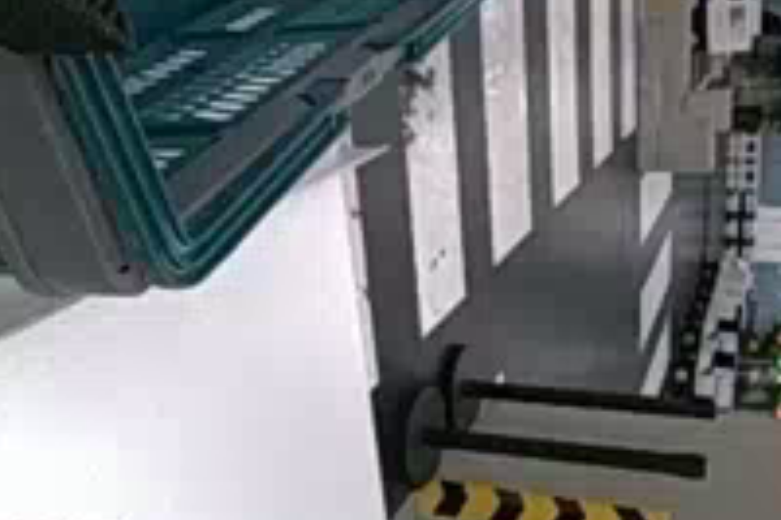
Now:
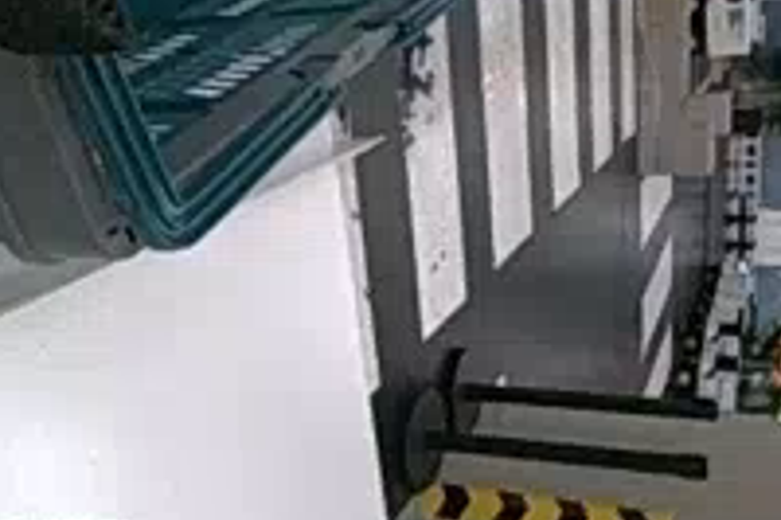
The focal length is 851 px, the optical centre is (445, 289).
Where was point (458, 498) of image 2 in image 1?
[456, 495]
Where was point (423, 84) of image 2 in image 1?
[424, 80]
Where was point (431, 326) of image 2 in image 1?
[430, 322]
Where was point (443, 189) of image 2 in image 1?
[443, 186]
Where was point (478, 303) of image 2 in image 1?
[477, 299]
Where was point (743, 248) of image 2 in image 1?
[742, 244]
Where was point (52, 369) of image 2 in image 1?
[57, 384]
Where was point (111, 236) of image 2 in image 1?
[121, 274]
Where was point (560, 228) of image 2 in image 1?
[559, 224]
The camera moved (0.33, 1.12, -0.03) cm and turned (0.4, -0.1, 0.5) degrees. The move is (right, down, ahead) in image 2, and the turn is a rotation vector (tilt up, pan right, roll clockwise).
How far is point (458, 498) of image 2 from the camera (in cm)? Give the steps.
Same point in image 1: (456, 495)
Lens distortion: small
With the camera's turn undone = (456, 495) rotated by (-0.4, 0.1, -0.5) degrees = (459, 501)
Shift in y = 501 - 498 = 3 px, too small to triangulate
Estimated depth ≈ 271.7 cm
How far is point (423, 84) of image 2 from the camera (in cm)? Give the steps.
Same point in image 1: (424, 80)
Lens distortion: small
With the camera's turn undone = (424, 80) rotated by (-0.4, 0.1, -0.5) degrees = (424, 86)
Shift in y = 86 - 84 = 2 px, too small to triangulate
Estimated depth ≈ 262.6 cm
